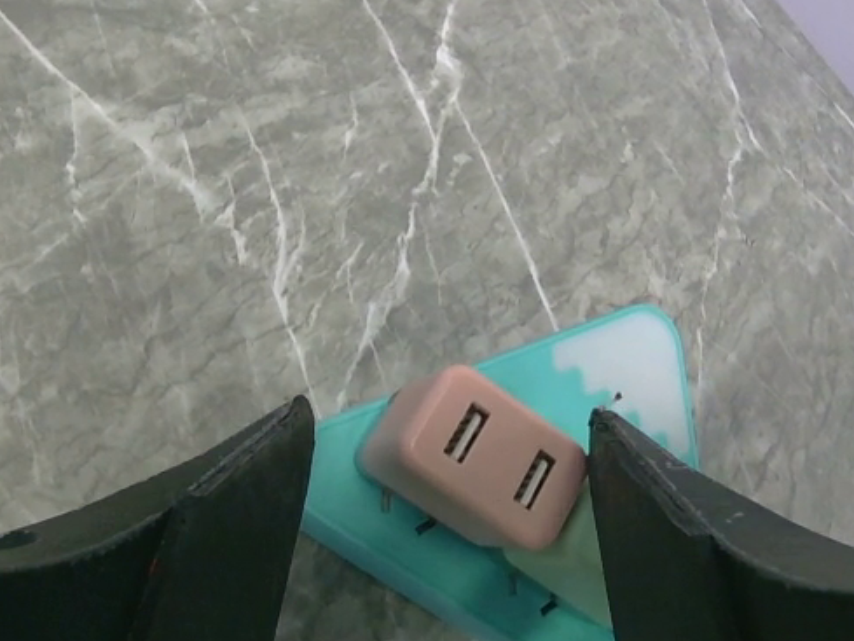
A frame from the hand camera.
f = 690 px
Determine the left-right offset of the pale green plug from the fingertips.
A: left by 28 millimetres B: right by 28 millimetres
B
